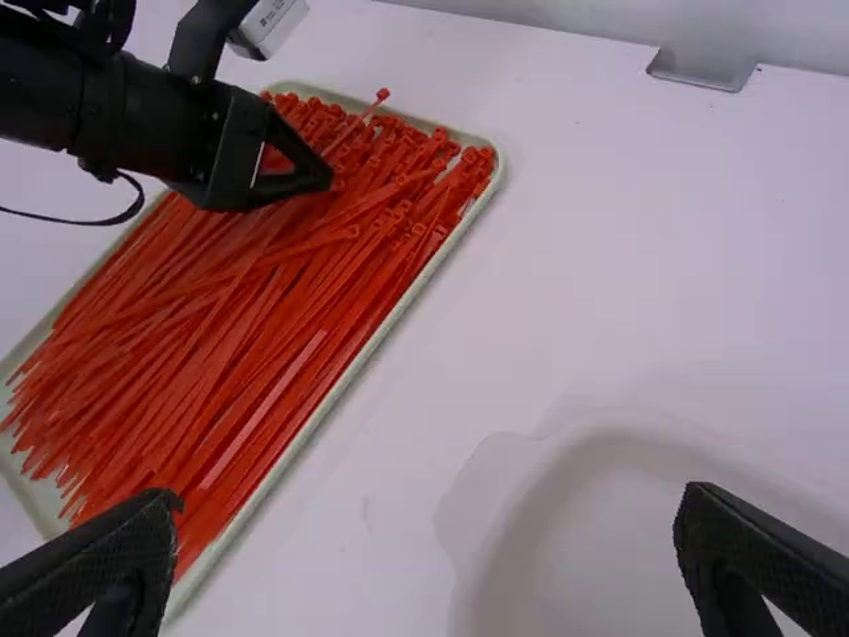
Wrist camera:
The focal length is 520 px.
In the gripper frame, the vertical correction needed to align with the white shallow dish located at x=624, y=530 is 117 mm down.
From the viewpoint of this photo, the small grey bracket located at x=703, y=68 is 365 mm away.
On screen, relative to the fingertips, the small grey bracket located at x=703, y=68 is higher.
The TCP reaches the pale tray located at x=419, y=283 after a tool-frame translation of 6 mm to the left, 46 mm down and 233 mm forward.
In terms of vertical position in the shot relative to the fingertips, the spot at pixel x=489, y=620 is further down.
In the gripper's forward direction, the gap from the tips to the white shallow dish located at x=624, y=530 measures 103 mm.
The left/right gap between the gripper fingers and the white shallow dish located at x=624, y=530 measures 90 mm to the right.
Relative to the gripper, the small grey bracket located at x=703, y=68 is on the right.
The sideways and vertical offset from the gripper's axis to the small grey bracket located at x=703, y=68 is 194 mm to the right and 77 mm up.
